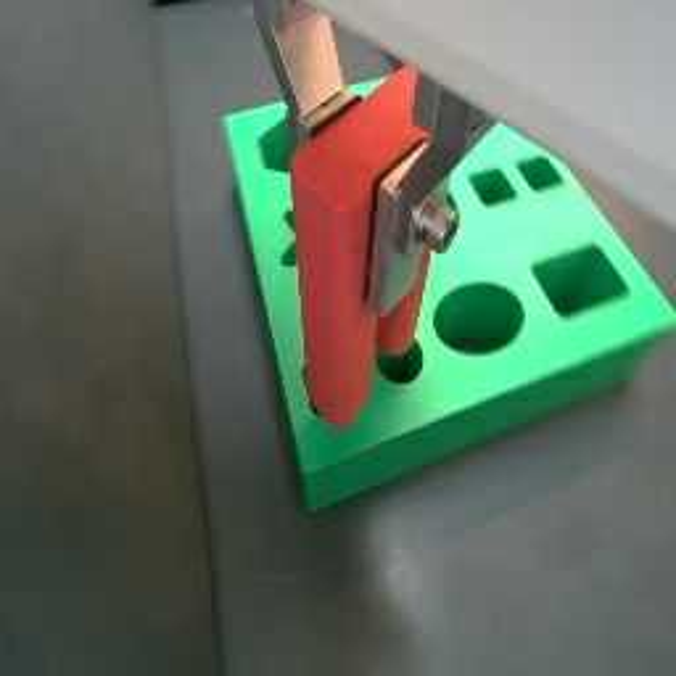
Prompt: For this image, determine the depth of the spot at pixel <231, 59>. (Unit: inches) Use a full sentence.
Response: The range from the camera to the spot at pixel <231, 59> is 18 in.

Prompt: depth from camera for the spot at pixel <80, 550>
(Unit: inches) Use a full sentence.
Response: The scene depth at the spot at pixel <80, 550> is 7 in.

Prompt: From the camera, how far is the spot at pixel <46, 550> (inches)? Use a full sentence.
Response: Seen from the camera, the spot at pixel <46, 550> lies at a depth of 6 in.

